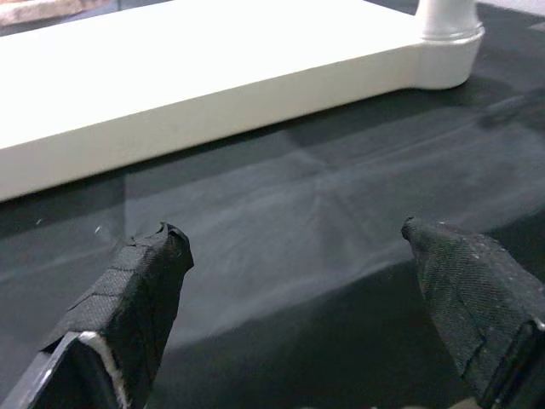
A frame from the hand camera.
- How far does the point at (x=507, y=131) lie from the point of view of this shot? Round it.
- Approximately 10 inches.
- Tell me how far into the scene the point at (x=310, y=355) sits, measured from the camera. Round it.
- Approximately 6 inches.
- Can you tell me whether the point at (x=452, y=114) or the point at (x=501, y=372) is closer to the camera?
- The point at (x=501, y=372).
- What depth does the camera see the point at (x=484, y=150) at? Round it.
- Approximately 9 inches.
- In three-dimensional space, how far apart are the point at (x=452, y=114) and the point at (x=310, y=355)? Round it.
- Approximately 9 inches.
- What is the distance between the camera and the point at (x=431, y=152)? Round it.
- Approximately 10 inches.
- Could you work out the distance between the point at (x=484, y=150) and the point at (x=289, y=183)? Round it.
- Approximately 5 inches.
